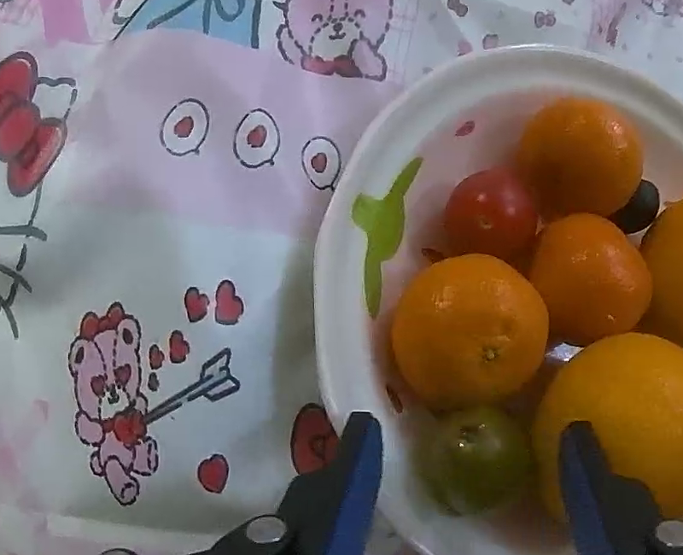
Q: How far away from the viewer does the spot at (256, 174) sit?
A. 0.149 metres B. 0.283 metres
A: A
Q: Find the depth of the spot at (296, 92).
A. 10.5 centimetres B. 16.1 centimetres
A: B
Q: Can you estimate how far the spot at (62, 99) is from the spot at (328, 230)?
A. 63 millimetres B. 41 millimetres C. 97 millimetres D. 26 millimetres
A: C
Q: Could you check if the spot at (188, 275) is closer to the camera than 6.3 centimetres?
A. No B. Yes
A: A
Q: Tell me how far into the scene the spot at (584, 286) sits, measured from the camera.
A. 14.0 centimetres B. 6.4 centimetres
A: A
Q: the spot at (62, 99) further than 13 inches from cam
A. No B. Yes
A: A
